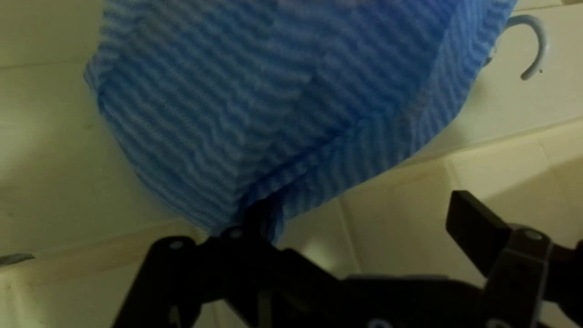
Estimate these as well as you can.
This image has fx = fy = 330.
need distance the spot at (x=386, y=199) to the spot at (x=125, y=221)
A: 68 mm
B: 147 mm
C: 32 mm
B
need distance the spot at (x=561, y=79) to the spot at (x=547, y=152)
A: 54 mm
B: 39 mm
A
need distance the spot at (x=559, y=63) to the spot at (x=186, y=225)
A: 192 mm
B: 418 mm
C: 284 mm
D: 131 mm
C
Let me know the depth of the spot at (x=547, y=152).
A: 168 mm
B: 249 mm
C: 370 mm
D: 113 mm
B
